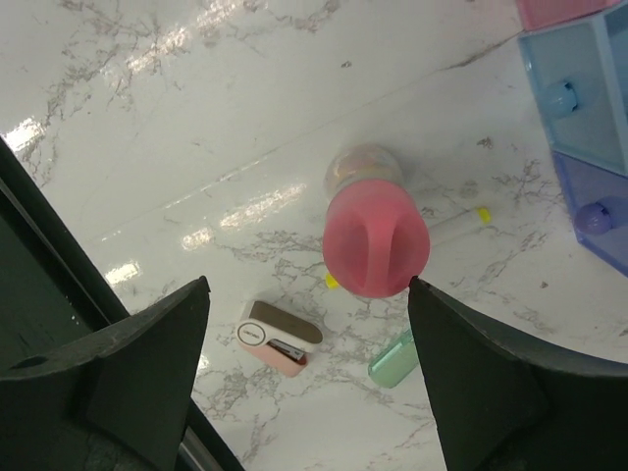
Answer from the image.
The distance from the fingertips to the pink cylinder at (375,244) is 33 mm.
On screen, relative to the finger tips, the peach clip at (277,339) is lower.
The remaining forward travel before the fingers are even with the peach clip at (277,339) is 48 mm.
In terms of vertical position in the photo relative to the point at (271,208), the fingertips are further down.
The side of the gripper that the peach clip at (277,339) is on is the left.
